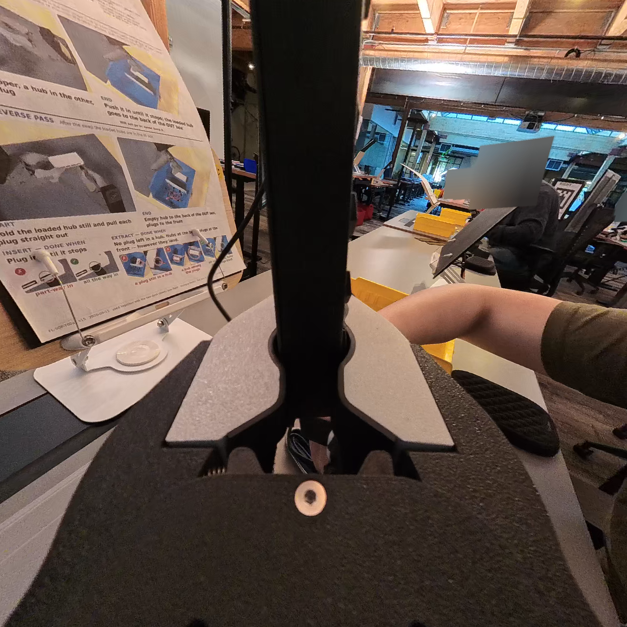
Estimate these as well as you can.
### What's the depth to the spot at (506, 56)? Reply in plain English.
4216 mm, roughly.

### Find the distance between the spot at (461, 309) and the camera. Reply in plain English.
The depth is 390 mm.

### Where along the depth axis is the spot at (348, 149), counting from the camera? Reply in plain English.
The spot at (348, 149) sits about 61 mm away.

### From this vantage point, how far off is the spot at (359, 348)? Reply in plain English.
Maybe 91 mm.

### Any idea how far the spot at (132, 276) is from the spot at (348, 149)? Reply in plain English.
Roughly 342 mm in a straight line.

### How distant is the spot at (359, 348) from the spot at (506, 56)? Reply in plain English.
6601 mm or so.

### I'm trying to tell which is farther from the camera, the spot at (16, 229) or the spot at (132, 276). Reply in plain English.
My answer is the spot at (132, 276).

